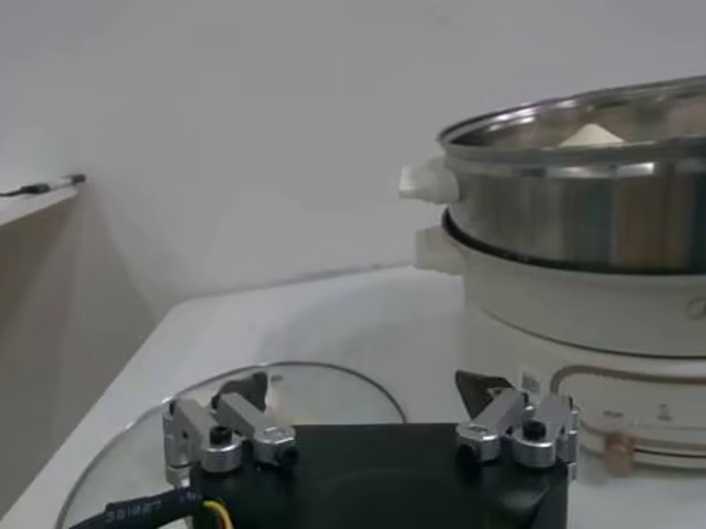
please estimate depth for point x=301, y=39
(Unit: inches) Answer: 24.5 in.
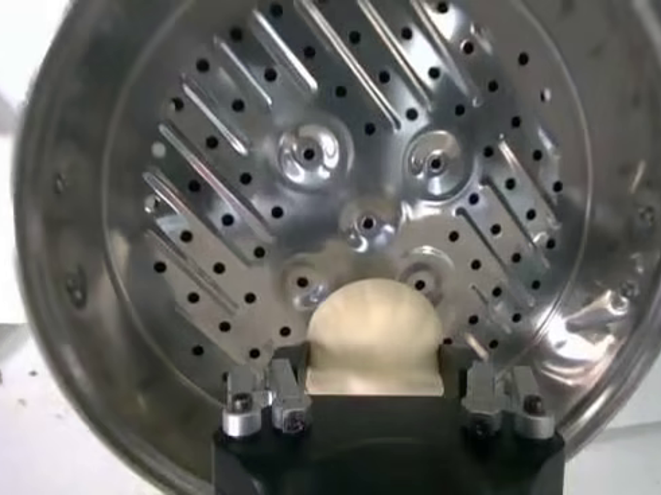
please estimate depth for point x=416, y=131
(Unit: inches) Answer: 9.6 in.
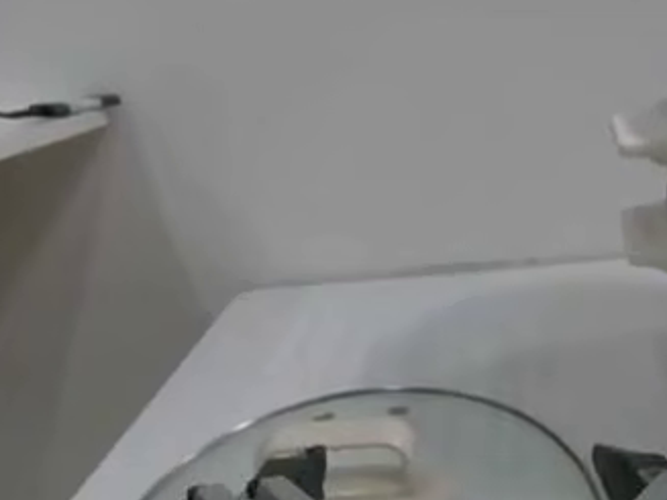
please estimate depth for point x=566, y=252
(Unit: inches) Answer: 26.7 in.
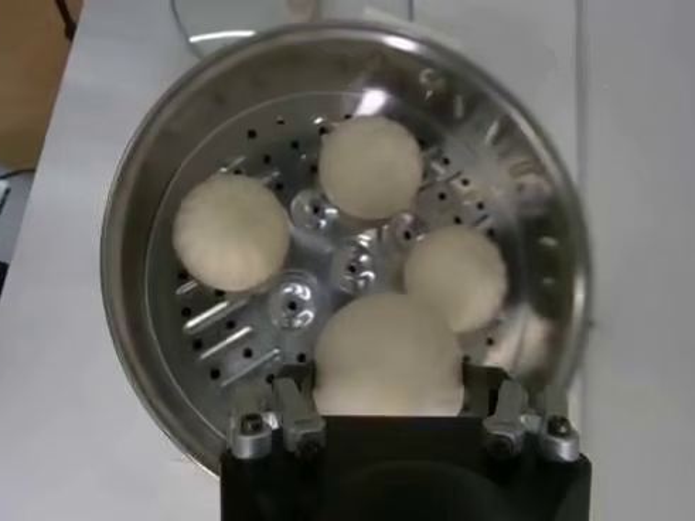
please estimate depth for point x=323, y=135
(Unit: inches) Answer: 13.8 in.
